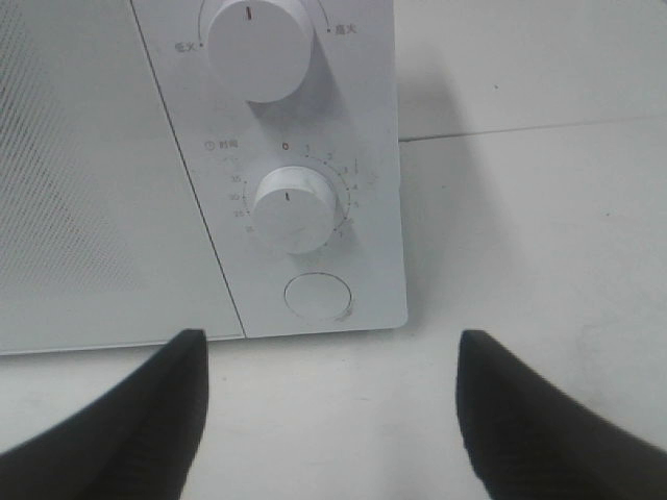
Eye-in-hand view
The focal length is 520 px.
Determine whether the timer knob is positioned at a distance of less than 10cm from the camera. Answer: No
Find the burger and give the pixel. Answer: I can't find the burger in this picture.
